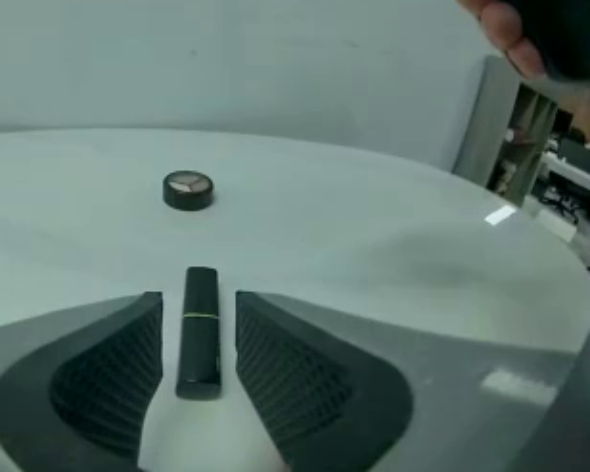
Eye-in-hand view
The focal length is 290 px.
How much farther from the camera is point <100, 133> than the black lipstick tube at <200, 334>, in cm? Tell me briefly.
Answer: Around 19.1 centimetres deeper.
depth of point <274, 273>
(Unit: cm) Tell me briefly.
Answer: Maybe 22.3 centimetres.
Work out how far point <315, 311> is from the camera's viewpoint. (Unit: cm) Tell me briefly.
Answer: I'd say 10.6 centimetres.
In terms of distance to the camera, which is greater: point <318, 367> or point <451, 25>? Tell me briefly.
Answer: It's point <451, 25>.
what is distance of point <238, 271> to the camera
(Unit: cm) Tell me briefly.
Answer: 21.4 centimetres from the camera.
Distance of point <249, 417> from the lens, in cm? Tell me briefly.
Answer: Roughly 13.8 centimetres from the viewpoint.
